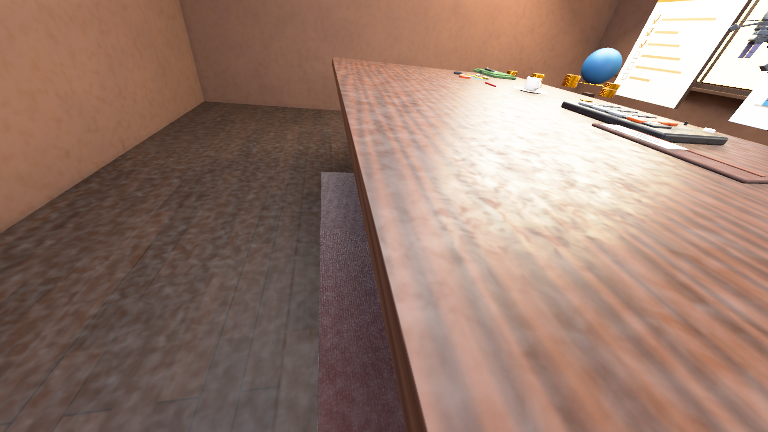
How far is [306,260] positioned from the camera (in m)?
1.415

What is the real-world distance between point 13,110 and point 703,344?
8.554 ft

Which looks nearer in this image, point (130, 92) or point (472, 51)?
point (130, 92)

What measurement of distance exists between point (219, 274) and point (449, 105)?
1.296 meters

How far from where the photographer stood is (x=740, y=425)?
20.9cm

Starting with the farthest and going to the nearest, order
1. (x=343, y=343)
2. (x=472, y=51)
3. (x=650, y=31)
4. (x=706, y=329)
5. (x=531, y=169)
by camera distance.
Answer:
(x=472, y=51), (x=650, y=31), (x=343, y=343), (x=531, y=169), (x=706, y=329)

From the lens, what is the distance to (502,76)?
91.53 inches

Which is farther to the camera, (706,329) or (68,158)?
(68,158)

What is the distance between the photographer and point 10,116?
138.7 cm

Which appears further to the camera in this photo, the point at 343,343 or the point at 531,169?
the point at 343,343

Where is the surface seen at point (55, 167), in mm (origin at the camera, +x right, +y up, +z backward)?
(-1972, 291, -1615)

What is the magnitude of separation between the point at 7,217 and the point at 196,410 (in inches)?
61.16

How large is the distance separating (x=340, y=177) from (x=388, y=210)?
1.872 m

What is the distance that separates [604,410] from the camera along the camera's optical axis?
0.681 feet

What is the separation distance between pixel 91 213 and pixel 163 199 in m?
0.331

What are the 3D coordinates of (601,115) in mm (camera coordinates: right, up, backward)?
(957, 442, -1184)

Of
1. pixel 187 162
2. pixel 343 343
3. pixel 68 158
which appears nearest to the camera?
pixel 343 343

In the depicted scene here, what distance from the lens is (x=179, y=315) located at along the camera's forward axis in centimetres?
108.7

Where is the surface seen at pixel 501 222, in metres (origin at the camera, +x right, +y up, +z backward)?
(0.181, -0.010, -0.414)

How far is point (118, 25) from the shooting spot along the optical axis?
2.125 metres

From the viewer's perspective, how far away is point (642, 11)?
354.9 centimetres

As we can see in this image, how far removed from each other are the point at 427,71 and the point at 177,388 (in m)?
2.372

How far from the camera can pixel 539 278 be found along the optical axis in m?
0.321
